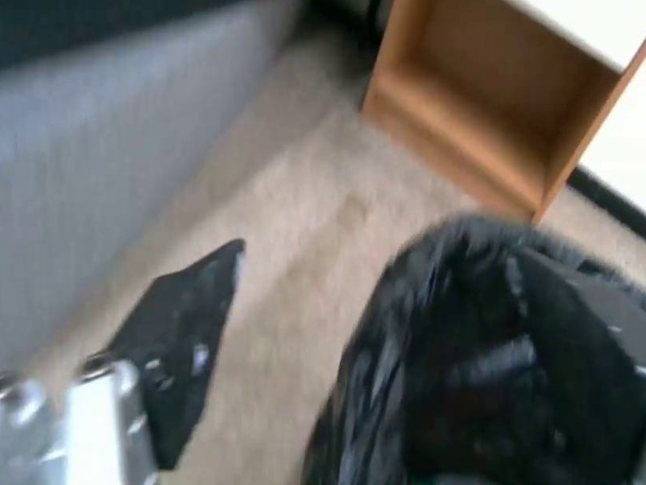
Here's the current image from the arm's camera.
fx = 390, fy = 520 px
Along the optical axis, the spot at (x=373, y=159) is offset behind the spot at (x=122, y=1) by 40.3 centimetres.
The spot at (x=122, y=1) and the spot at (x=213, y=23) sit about 14.1 centimetres from each other.
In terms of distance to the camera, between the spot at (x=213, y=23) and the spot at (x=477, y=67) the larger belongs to the spot at (x=477, y=67).
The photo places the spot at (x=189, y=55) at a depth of 42.5 centimetres.
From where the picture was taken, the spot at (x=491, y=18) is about 83.5 centimetres away.
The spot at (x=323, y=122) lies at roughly 74.4 centimetres from the camera.
